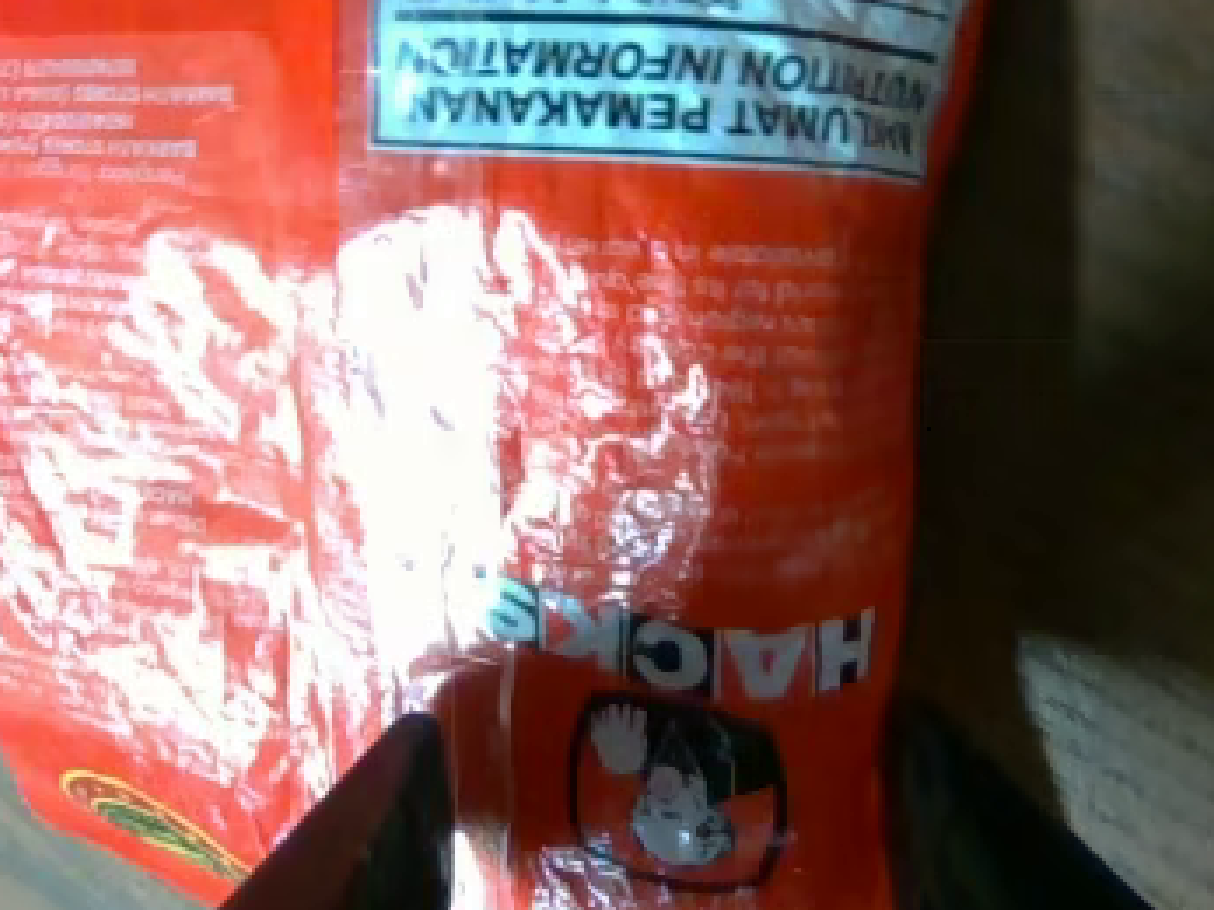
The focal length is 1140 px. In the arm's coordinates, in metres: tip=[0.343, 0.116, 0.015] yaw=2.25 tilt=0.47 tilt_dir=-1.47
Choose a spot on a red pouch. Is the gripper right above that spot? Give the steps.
Red pouch: pixel (449, 54)
Going straight down, the gripper lands at: (634, 800)
Error right in the image ≈ -0.011 m
Error up in the image ≈ 0.060 m
Image right, in the arm's axes = (cos(yaw), sin(yaw)) = (cos(2.25), sin(2.25)) = (-0.628, 0.778)
Image up, in the arm's axes = (-sin(yaw), cos(yaw)) = (-0.778, -0.628)
Move = error right · image right + error up · image up = -0.011 · (-0.628, 0.778) + 0.060 · (-0.778, -0.628) = (-0.040, -0.046) m
Target = tip + move = (0.343, 0.116) + (-0.040, -0.046) = (0.303, 0.070) m
Length of the move = √((-0.040)² + (-0.046)²) = 0.061 m
Lined up (within 0.02 m)? 0.061 ≥ 0.02, so no
